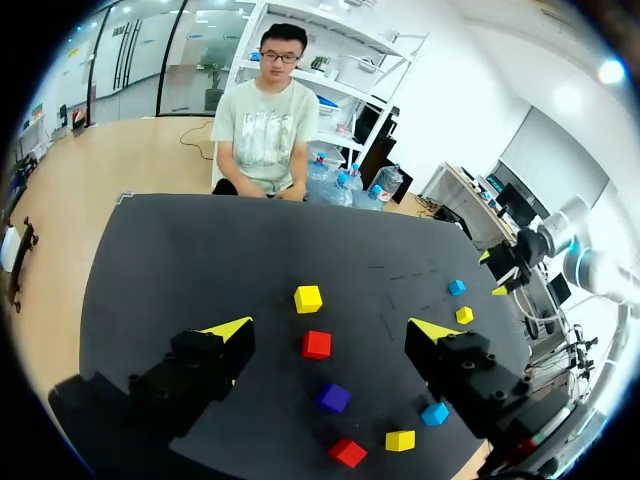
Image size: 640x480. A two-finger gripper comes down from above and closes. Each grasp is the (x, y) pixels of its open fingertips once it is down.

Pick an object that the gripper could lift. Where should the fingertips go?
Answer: [[288, 344], [336, 350]]

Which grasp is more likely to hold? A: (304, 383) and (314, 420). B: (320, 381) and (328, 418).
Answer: B

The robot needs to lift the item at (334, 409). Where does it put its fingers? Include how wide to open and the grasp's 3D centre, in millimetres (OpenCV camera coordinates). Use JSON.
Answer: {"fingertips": [[318, 415], [337, 381]], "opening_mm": 56, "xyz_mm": [-2, 197, 216]}

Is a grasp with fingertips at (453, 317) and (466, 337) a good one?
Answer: No

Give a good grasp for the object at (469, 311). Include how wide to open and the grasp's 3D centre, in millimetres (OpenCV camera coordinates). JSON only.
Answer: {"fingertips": [[455, 308], [466, 328]], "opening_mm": 62, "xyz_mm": [319, 180, 417]}

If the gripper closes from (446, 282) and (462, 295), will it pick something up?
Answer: Yes

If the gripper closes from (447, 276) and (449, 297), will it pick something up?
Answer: No

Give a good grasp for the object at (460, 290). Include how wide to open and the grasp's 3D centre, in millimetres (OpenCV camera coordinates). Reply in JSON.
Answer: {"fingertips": [[448, 280], [460, 298]], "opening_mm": 61, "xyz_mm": [333, 121, 482]}

